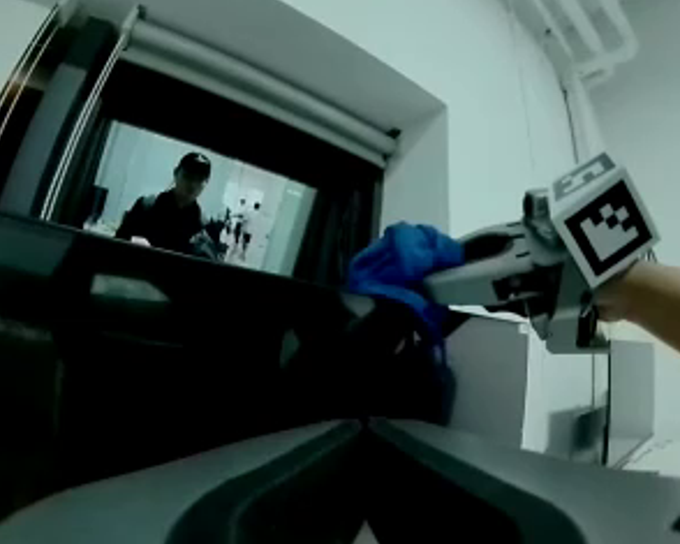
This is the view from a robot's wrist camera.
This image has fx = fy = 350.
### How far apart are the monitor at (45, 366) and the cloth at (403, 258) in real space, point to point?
Close to 24.9 cm.

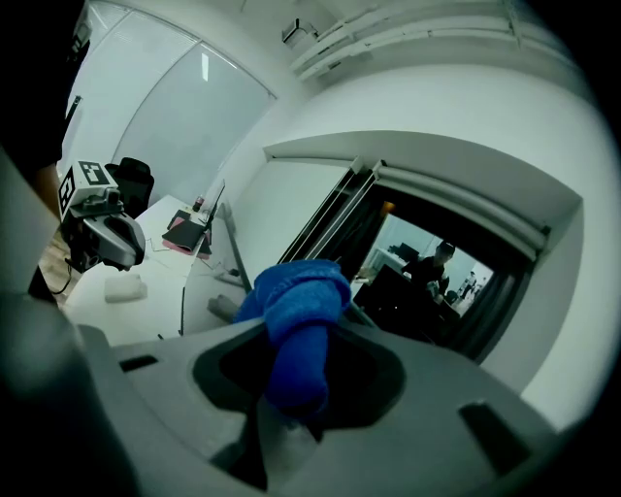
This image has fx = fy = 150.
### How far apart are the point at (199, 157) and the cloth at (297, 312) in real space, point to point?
Close to 186.2 cm.

